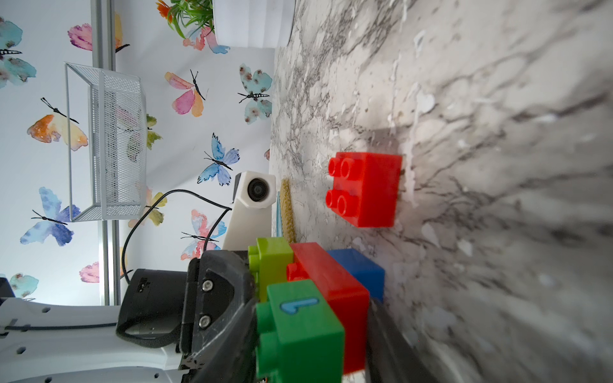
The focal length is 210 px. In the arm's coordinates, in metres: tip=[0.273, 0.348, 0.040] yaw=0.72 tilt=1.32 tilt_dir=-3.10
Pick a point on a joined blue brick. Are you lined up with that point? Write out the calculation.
Joined blue brick: at (365, 270)
Where the gripper would land if lowered straight down: (381, 304)
Error right in the picture ≈ 0.000 m
Error up in the picture ≈ 0.016 m
Picture right, in the arm's axes = (cos(yaw), sin(yaw)) = (cos(0.72), sin(0.72)) = (0.752, 0.659)
Picture up, in the arm's axes = (-sin(yaw), cos(yaw)) = (-0.659, 0.752)
Move = error right × picture right + error up × picture up = 0.000 × (0.752, 0.659) + 0.016 × (-0.659, 0.752) = (-0.011, 0.012) m
Goal = tip + move = (0.273, 0.348) + (-0.011, 0.012) = (0.262, 0.360) m
Distance to move = √((-0.011)² + 0.012²) = 0.016 m
Lined up (within 0.02 m)? 0.016 < 0.02, so yes
